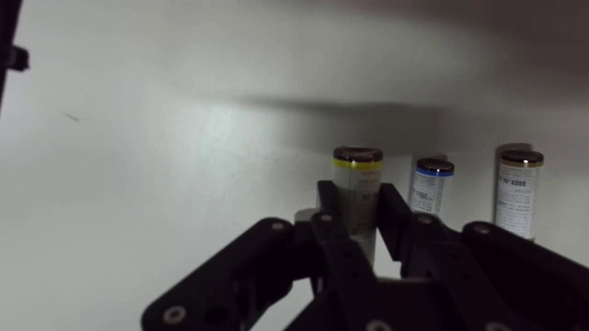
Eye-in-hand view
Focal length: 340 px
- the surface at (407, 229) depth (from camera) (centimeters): 13
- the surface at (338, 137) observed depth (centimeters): 24
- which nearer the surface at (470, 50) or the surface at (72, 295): surface at (470, 50)
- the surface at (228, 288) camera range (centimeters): 9
